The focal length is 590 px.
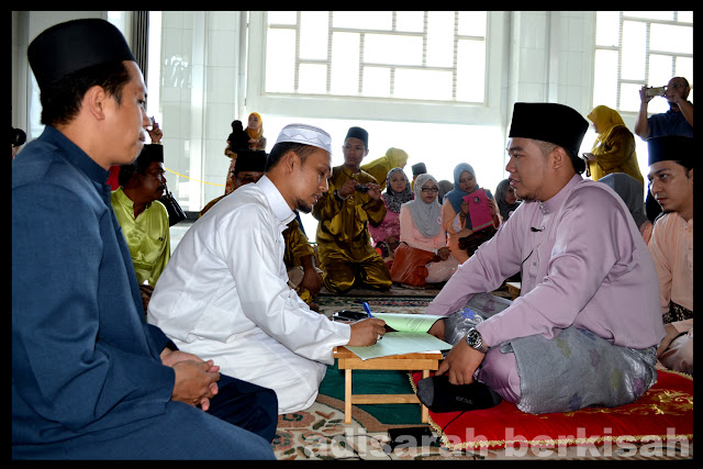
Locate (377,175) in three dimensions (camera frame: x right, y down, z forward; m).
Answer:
(0.37, -0.86, 8.57)

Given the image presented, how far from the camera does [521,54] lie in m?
11.3

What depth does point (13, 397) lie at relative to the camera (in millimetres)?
1090

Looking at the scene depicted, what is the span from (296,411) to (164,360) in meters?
0.89

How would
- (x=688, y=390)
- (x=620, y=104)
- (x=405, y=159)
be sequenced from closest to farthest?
(x=688, y=390) < (x=405, y=159) < (x=620, y=104)

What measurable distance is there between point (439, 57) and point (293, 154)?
1078 centimetres

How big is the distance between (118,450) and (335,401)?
1378 millimetres

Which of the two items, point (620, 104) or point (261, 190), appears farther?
point (620, 104)

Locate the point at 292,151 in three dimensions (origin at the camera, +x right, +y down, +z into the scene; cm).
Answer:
(-23, -32, 228)

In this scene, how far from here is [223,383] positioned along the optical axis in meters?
1.77

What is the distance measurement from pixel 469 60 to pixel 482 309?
34.5ft

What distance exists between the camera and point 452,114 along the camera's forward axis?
475 inches

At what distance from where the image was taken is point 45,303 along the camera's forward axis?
1.01m

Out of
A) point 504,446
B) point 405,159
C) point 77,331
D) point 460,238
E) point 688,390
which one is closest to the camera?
point 77,331

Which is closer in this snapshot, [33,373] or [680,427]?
[33,373]

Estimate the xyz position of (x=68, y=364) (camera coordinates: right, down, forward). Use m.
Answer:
(-0.49, 0.22, 1.03)

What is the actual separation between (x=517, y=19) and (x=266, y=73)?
16.3 feet

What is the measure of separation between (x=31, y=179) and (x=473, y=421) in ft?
5.21

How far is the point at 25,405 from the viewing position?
1091mm

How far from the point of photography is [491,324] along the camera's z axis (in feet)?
6.71

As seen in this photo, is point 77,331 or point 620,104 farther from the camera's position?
point 620,104

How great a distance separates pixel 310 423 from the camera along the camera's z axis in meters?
2.17

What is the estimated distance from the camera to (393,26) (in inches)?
486
